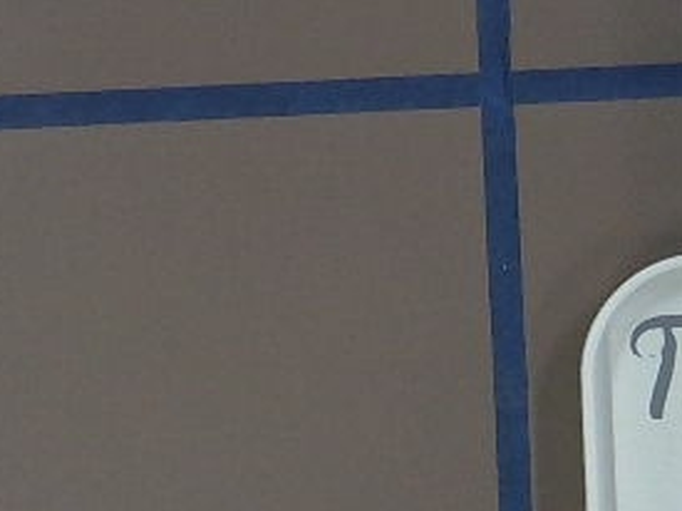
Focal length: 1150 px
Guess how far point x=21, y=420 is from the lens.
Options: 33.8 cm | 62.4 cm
33.8 cm

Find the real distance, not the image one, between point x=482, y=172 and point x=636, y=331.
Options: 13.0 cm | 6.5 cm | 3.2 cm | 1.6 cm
6.5 cm

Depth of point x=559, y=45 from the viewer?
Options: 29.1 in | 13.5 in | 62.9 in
13.5 in

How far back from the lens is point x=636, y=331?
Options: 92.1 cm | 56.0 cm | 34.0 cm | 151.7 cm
34.0 cm

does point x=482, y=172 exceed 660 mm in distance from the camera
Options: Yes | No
No

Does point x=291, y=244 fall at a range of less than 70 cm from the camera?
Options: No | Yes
Yes

